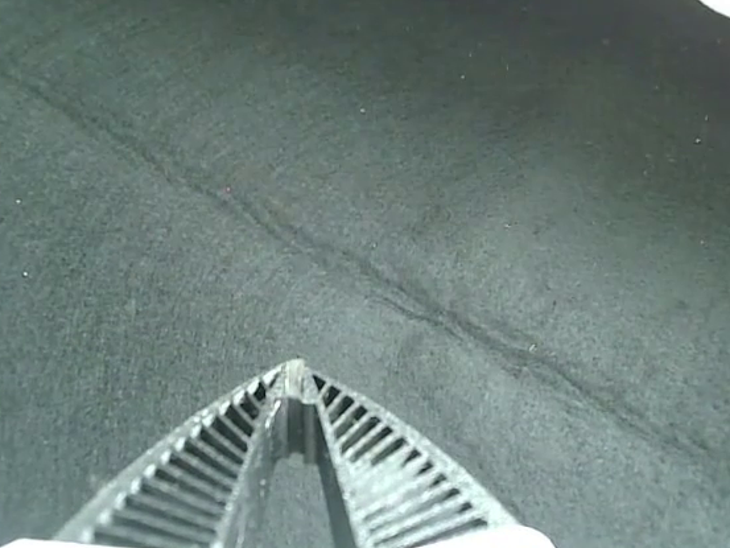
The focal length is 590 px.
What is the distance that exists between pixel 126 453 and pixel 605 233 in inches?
7.84

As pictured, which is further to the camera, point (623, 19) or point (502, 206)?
point (623, 19)

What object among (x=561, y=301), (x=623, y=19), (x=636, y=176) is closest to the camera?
(x=561, y=301)

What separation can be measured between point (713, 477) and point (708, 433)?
15mm

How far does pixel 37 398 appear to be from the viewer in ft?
0.608

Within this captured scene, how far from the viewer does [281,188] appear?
245 millimetres

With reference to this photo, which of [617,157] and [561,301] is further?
[617,157]

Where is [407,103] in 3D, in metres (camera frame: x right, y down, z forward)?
(0.020, -0.080, 0.282)

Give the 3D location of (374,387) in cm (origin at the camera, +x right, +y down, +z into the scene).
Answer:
(0.3, 3.8, 20.0)

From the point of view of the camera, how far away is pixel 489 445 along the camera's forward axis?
7.60 inches

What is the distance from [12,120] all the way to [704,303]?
28.9 centimetres

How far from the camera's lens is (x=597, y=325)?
22.4 centimetres

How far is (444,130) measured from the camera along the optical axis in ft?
0.903

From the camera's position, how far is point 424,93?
11.33 inches

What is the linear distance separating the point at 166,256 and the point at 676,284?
0.649ft

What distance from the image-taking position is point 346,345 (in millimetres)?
208

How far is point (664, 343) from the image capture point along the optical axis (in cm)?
22.2

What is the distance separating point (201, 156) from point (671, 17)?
0.912 feet

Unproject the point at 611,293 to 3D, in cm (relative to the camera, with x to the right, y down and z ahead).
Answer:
(9.6, 0.8, 23.3)

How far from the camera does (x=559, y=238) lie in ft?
0.807

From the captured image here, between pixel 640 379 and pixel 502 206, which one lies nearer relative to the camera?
pixel 640 379

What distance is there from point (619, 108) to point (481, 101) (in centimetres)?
6.9

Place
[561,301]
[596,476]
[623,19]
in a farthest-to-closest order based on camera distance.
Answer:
[623,19], [561,301], [596,476]
